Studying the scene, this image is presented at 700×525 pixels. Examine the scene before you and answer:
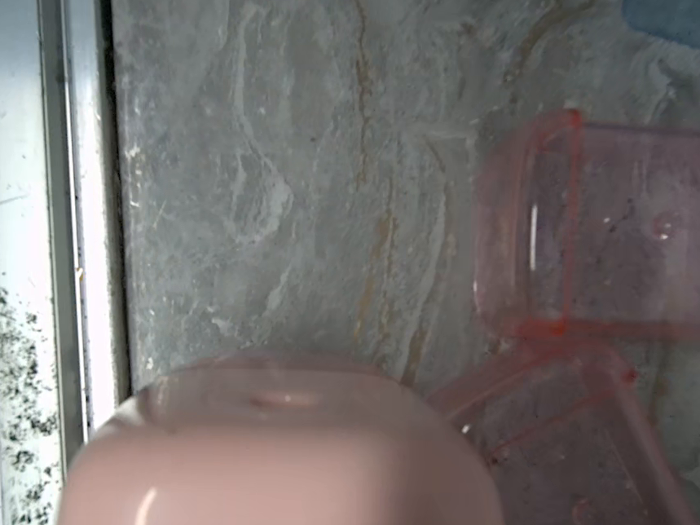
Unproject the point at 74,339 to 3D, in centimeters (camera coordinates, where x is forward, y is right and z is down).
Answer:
(15.6, -8.5, 2.2)

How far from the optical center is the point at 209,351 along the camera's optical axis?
16.0 centimetres

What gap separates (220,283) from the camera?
0.16m

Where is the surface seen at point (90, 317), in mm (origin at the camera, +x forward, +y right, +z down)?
(158, -80, 16)

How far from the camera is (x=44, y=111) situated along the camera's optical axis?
0.16 meters

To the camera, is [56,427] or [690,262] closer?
[56,427]

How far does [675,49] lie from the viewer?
0.18m

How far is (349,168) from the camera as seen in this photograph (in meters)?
0.17

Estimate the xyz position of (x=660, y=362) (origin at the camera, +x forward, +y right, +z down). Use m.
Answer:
(0.173, 0.090, 0.029)

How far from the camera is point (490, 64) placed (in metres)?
0.18

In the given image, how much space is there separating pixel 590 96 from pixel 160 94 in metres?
0.13

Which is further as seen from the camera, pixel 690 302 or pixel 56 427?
pixel 690 302

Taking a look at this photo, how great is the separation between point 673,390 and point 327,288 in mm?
106

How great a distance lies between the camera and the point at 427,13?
0.582 feet

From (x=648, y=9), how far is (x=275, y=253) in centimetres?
13.0

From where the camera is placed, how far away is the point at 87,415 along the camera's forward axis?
15.5cm

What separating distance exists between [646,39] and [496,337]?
0.09 metres

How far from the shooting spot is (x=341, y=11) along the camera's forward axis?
0.17 meters

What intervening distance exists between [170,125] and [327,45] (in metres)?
0.05

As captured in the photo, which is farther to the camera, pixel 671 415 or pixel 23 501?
pixel 671 415

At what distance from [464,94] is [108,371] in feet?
0.43
